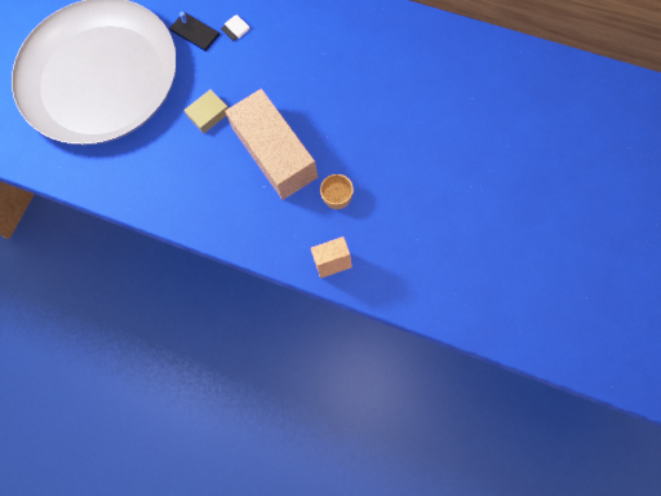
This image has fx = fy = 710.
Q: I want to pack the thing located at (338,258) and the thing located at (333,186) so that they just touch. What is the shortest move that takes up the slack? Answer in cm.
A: 6.6
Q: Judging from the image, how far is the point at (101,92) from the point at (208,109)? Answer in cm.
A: 19.9
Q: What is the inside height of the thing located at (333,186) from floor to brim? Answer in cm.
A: 2.4
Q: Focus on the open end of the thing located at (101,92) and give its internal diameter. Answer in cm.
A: 27.5
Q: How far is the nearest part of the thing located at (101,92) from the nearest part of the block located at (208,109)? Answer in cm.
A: 3.5
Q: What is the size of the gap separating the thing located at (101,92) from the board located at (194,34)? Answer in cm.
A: 1.8
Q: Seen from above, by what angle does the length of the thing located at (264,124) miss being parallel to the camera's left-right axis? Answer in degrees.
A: 56
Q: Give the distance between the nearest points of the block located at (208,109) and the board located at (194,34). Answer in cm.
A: 8.8
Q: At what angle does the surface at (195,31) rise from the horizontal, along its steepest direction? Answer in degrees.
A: 0
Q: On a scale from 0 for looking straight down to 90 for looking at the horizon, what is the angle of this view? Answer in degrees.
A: 19
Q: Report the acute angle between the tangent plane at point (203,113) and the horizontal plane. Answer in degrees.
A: 1
